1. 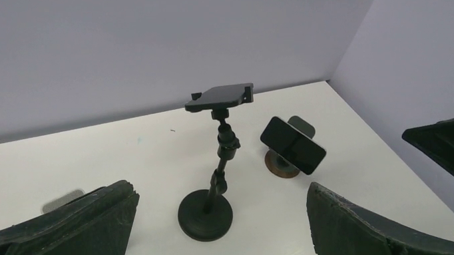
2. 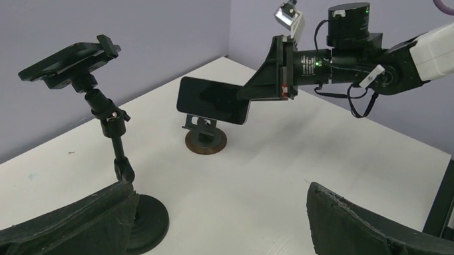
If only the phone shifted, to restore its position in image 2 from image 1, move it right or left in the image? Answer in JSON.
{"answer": "left"}
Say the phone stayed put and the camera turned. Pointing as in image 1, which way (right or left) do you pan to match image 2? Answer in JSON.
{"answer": "right"}
